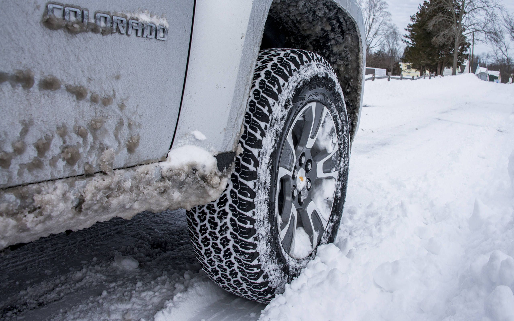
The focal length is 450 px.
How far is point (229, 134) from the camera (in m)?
1.153
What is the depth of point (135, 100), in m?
0.985
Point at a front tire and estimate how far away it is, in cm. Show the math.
Pixel: (279, 180)
Edges: (242, 295), (318, 55)
Size in pixels = sqrt((318 - 242)^2 + (295 - 55)^2) = 252 px
Real size: about 74.2 cm
Distance = focal length * real size / size in pixels = 450 * 74.2 / 252 = 132.5 cm
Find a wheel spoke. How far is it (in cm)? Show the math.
Pixel: (307, 127)
Edges: (299, 152), (313, 103)
Size in pixels = sqrt((313 - 299)^2 + (152 - 103)^2) = 51 px
Real size: about 16.6 cm
Distance = focal length * real size / size in pixels = 450 * 16.6 / 51 = 146.5 cm
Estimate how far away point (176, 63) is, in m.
1.035
